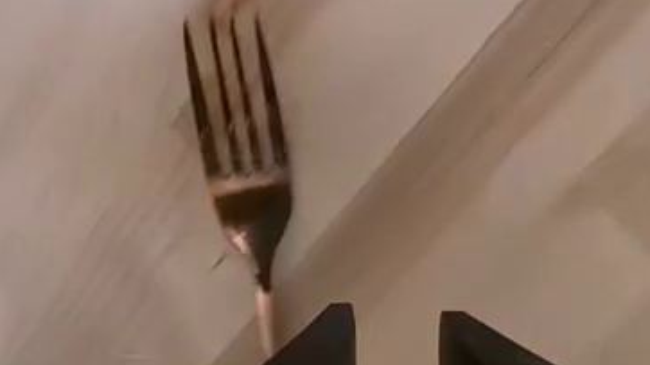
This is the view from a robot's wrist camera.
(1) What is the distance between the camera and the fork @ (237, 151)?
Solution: Around 15.8 cm.
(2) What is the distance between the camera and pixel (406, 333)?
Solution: Around 18.5 cm.
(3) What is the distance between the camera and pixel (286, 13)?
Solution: Around 15.2 cm.
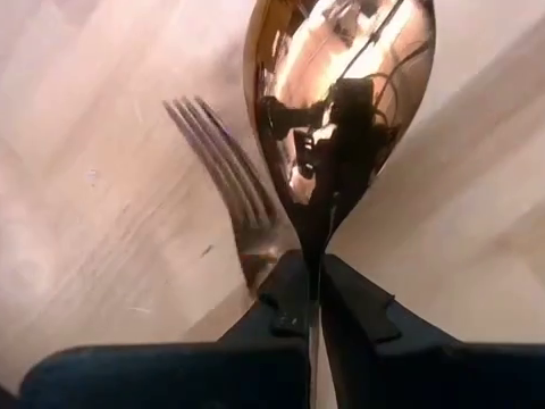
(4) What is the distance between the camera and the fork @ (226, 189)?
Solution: Around 13.3 cm.
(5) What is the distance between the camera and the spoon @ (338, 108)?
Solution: Around 8.8 cm.
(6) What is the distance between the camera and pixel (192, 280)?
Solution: Around 14.4 cm.
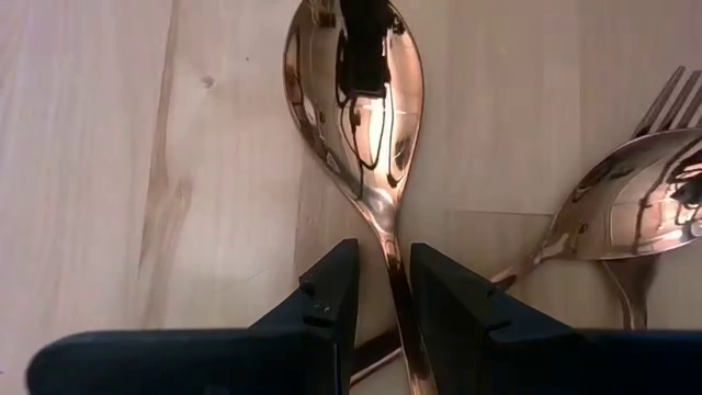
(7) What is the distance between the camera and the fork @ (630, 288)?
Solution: Around 11.5 cm.
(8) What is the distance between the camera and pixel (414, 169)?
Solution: Around 11.6 cm.
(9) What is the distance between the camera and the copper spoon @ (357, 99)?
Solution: Around 10.4 cm.
